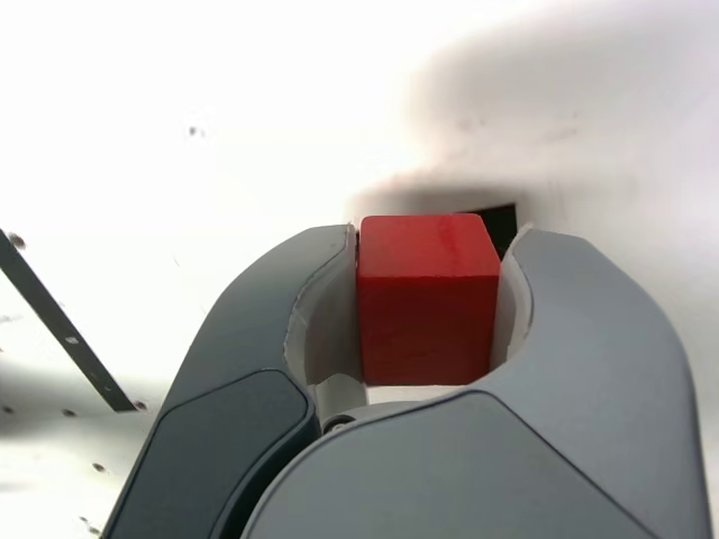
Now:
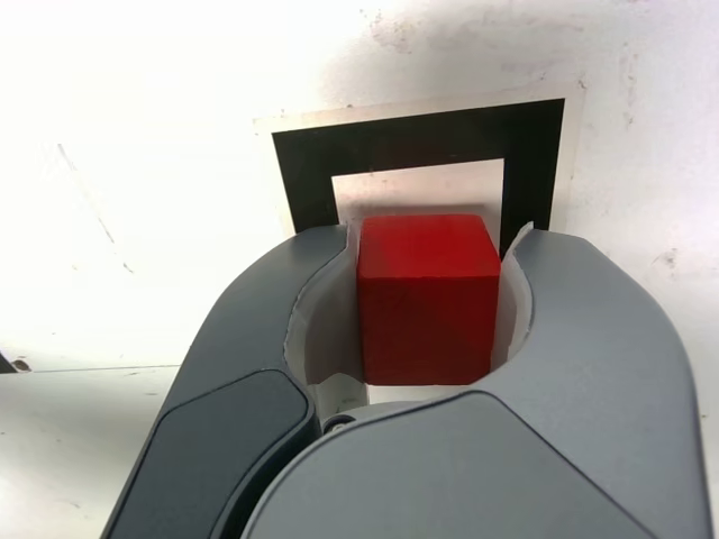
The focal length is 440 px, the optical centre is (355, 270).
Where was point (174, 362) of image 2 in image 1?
hidden
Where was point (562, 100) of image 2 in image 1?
[513, 205]
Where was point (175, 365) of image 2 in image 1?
hidden
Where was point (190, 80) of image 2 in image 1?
[257, 211]
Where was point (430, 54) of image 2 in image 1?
[416, 184]
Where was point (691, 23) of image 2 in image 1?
[593, 152]
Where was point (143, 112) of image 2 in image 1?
[227, 232]
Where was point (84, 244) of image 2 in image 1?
[187, 318]
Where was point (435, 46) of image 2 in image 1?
[418, 179]
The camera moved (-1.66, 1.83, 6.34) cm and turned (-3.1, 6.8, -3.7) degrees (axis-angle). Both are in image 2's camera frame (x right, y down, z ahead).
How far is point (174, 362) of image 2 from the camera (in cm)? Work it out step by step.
Same point in image 1: hidden, so can't triangulate
Estimated depth ≈ 22.1 cm
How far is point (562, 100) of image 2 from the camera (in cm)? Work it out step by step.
Same point in image 1: (513, 205)
Lens distortion: small
Corrected for the turn = (513, 205) rotated by (3.1, -6.8, 3.7) degrees = (462, 192)
Shift in x = 462 − 562 = -100 px
Pixels from centre = 462 − 355 = 107 px
Depth = (focal length × move right − pixels from centre × move ahead) ÷ shift = (440 × (-1.66) − 107 × 6.34) ÷ (-100) = (-730.4 − 678.38) ÷ (-100) = -1408.78 ÷ (-100) = 14.1 cm
